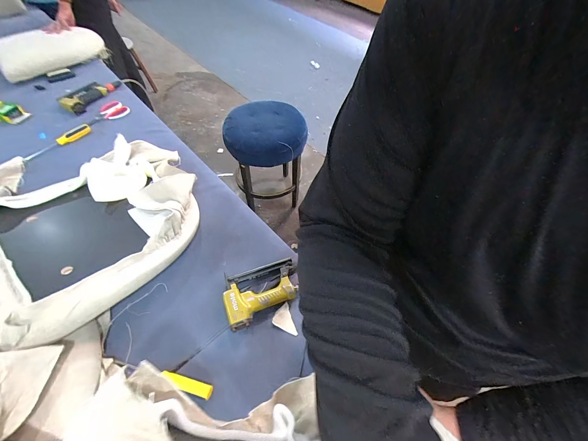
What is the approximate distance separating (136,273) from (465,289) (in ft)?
1.97

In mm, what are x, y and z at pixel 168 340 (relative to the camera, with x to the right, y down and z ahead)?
(-283, 271, 580)

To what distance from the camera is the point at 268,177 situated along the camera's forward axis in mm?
1897

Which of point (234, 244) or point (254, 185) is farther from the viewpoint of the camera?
point (254, 185)

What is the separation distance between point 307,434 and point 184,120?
98.40 inches

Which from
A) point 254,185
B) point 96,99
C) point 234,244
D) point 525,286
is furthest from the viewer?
point 254,185

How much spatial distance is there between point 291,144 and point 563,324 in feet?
4.06

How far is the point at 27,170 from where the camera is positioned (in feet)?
2.99

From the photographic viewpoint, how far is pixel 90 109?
1.05 meters

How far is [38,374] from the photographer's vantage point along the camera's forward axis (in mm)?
438

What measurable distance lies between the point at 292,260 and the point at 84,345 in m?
0.48

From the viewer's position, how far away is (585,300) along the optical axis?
0.611 ft

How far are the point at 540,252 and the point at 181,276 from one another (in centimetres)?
68.5

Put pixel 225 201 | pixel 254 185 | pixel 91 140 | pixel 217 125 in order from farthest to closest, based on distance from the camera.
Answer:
pixel 217 125 → pixel 254 185 → pixel 91 140 → pixel 225 201

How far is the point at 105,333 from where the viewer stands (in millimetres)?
581

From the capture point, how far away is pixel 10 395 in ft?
1.34

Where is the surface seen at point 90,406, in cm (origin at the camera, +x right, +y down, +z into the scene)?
(-38.7, 35.3, 48.9)

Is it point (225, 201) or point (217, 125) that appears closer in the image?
point (225, 201)

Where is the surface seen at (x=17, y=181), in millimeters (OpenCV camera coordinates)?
(-914, -129, 851)

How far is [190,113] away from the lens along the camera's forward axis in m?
2.40

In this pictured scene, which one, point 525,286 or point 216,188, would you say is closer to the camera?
point 525,286

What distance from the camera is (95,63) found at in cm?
135.9

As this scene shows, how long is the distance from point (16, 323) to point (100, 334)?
0.15m
